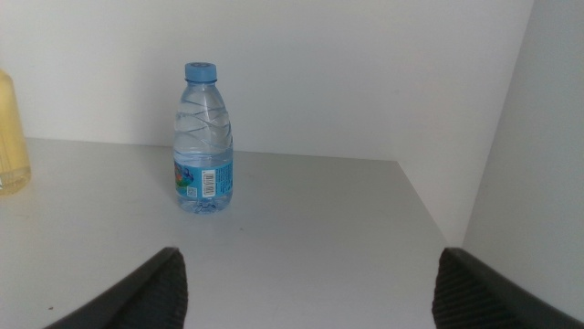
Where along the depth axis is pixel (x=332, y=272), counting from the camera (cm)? ~41.1 centimetres.
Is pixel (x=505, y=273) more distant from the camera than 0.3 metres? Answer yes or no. Yes.
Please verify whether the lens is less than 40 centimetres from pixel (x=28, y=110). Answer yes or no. No.
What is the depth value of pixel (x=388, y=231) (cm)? ~49.1 centimetres.
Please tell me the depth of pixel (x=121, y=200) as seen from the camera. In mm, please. ~497 millimetres.
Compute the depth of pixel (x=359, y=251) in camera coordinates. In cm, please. ~44.7 centimetres.
